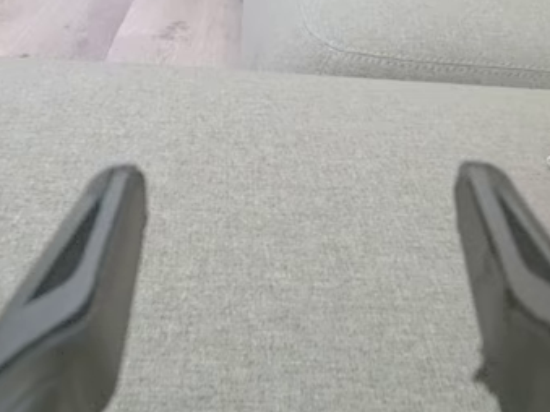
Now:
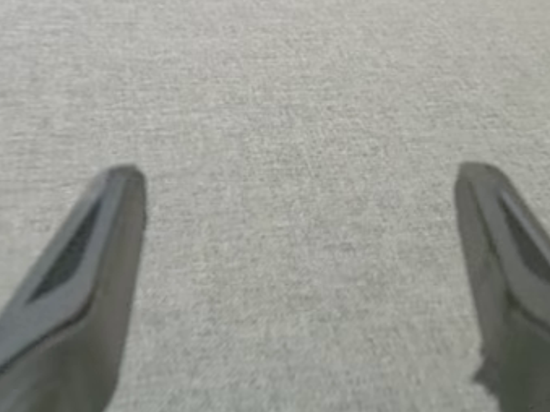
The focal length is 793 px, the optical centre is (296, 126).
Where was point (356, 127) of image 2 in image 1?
[449, 174]
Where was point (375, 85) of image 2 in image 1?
[462, 154]
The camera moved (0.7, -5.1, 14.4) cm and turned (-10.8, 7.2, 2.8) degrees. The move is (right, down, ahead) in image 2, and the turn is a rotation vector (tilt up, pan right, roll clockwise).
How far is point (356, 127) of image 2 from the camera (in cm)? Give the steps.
Same point in image 1: (449, 174)
Lens distortion: small
With the camera's turn undone = (449, 174) rotated by (10.8, -7.2, -2.8) degrees = (347, 19)
Shift in y = 19 - 127 = -108 px
Pixels from centre = 19 - 126 = -107 px
Depth = (focal length · move down - pixels from centre · move ahead) / shift = (793 · (-5.1) - (-107) · 14.4) / (-108) = (-4044.3 - (-1540.8)) / (-108) = -2503.5 / (-108) = 23.2 cm
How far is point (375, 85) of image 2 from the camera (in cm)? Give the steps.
Same point in image 1: (462, 154)
Lens distortion: small
With the camera's turn undone = (462, 154) rotated by (10.8, -7.2, -2.8) degrees = (359, -1)
Shift in y = -1 - 85 = -86 px
Pixels from centre = -1 - 126 = -127 px
Depth = (focal length · move down - pixels from centre · move ahead) / shift = (793 · (-5.1) - (-127) · 14.4) / (-86) = (-4044.3 - (-1828.8)) / (-86) = -2215.5 / (-86) = 25.8 cm
